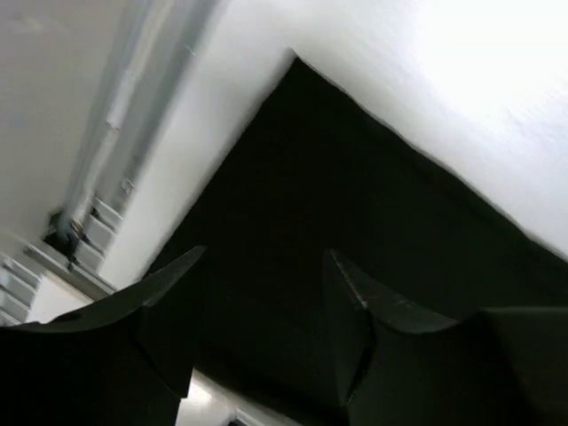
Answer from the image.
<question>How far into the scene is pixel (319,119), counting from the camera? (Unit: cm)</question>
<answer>16.6 cm.</answer>
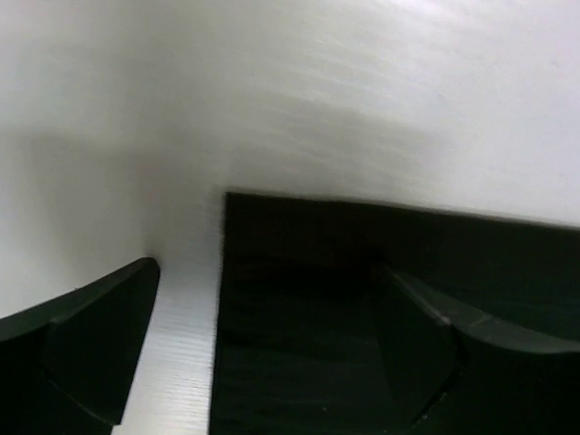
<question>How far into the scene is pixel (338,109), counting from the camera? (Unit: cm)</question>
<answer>11.7 cm.</answer>
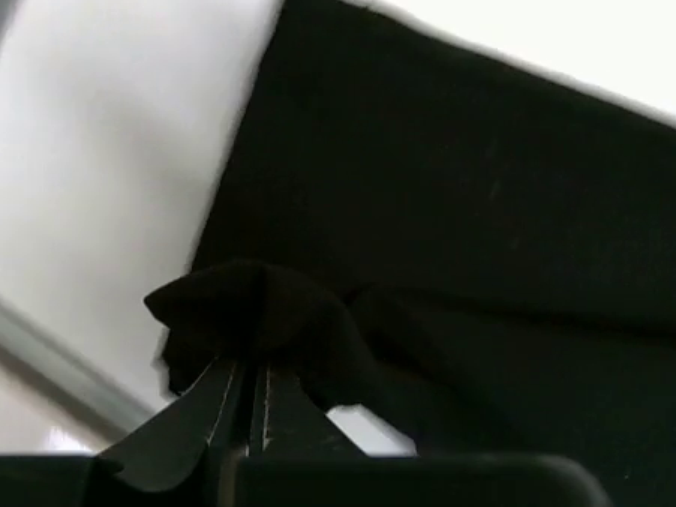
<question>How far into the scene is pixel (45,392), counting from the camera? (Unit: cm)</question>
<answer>21.4 cm.</answer>
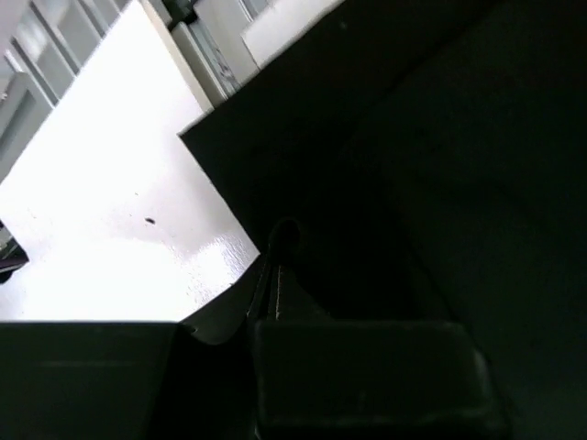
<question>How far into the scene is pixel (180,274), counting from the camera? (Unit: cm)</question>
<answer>19.5 cm.</answer>
